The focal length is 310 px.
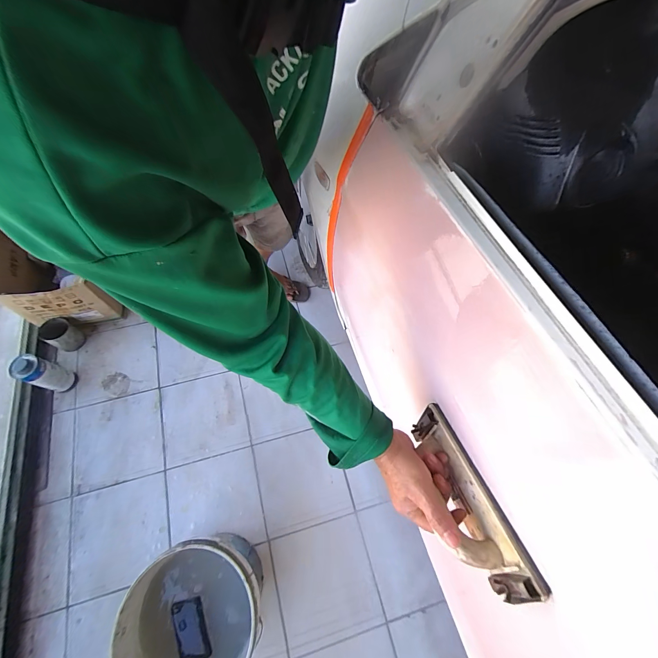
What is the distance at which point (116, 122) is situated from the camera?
164mm

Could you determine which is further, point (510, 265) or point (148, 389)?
point (148, 389)

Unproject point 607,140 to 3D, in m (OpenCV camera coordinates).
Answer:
(0.352, -0.239, 0.404)

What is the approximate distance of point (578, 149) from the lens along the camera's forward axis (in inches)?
15.89

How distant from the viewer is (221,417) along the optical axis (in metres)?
1.146

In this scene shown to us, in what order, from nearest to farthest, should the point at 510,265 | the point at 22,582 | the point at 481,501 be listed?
the point at 510,265, the point at 481,501, the point at 22,582

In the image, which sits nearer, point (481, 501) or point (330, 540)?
point (481, 501)

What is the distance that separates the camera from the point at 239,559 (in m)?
0.762

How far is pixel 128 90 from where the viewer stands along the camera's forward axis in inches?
6.47

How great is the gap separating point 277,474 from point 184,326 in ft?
3.189

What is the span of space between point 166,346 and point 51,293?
0.389 m

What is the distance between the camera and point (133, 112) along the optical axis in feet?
0.555

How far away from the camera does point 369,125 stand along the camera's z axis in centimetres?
53.1

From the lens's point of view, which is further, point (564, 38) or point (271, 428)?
point (271, 428)

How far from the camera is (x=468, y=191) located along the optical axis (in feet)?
1.274

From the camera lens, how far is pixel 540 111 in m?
0.404

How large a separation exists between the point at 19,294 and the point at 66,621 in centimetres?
100.5

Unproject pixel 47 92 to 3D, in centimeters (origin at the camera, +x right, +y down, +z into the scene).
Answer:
(-13.1, -11.0, 13.9)

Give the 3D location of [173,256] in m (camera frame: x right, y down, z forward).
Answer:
(-0.110, -0.051, 0.214)

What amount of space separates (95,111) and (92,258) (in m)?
0.081

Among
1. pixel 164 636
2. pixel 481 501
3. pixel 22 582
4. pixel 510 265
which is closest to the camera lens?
pixel 510 265

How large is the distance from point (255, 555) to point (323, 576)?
22.5 centimetres

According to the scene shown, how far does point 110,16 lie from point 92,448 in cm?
131.9
